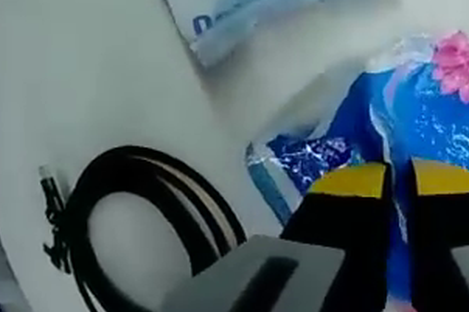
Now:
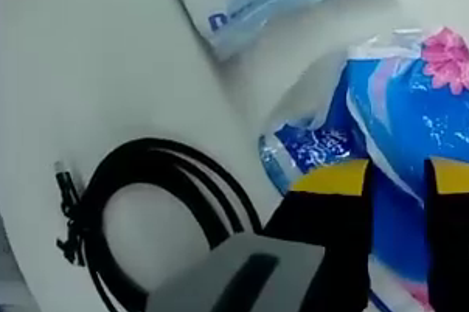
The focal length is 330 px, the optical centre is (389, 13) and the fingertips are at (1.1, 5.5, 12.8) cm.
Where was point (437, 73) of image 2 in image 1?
[445, 79]
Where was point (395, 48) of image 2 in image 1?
[411, 54]
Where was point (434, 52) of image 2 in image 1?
[445, 55]
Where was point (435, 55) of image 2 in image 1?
[446, 59]
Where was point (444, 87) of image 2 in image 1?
[453, 94]
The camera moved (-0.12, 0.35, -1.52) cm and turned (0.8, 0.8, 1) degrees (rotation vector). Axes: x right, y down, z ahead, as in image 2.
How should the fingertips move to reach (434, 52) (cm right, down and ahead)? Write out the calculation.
Same point in image 1: (445, 55)
Lens distortion: small
Corrected for the turn = (445, 55) rotated by (-0.8, -0.8, -1) degrees = (441, 59)
Shift in x = 441 − 434 = 7 px, too small to triangulate
Depth ≈ 14.7 cm
Right of the camera = (x − centre x) × depth ÷ focal length = (434 − 389) × 14.7 ÷ 330 = 2.0 cm
Down from the camera = (y − centre y) × depth ÷ focal length = (52 − 13) × 14.7 ÷ 330 = 1.7 cm
Offset = (right, down, depth) − fingertips = (2.0, 1.7, 14.7) − (1.1, 5.5, 12.8) = (0.9, -3.8, 1.9) cm
Between the fingers? no
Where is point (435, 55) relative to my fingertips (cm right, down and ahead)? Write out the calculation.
Same point in image 1: (446, 59)
Lens distortion: small
Corrected for the turn = (446, 59) rotated by (-0.8, -0.8, -1) degrees = (442, 63)
Shift in y = 63 − 55 = 8 px, too small to triangulate
Depth ≈ 14.7 cm
Right of the camera = (x − centre x) × depth ÷ focal length = (435 − 389) × 14.7 ÷ 330 = 2.0 cm
Down from the camera = (y − centre y) × depth ÷ focal length = (55 − 13) × 14.7 ÷ 330 = 1.9 cm
Offset = (right, down, depth) − fingertips = (2.0, 1.9, 14.7) − (1.1, 5.5, 12.8) = (0.9, -3.6, 1.9) cm
Between the fingers? no
